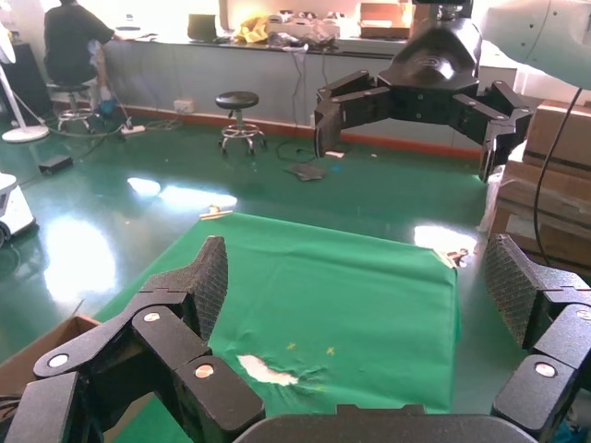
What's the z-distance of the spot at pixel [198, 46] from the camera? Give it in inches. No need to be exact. around 139 inches
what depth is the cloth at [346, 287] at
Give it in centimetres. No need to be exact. around 75 centimetres
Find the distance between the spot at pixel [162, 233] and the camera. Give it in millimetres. around 2399 millimetres
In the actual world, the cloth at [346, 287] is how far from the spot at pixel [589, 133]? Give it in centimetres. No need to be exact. around 149 centimetres
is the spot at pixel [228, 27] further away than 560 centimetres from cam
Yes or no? no
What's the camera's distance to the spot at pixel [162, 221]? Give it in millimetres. around 2513 millimetres
